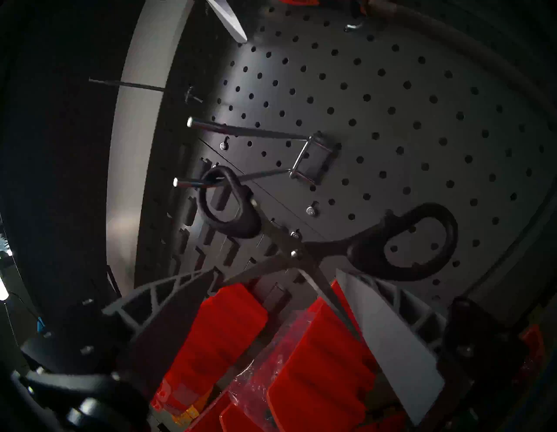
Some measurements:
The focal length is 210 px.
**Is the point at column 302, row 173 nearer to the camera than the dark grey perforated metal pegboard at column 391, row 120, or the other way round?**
The dark grey perforated metal pegboard at column 391, row 120

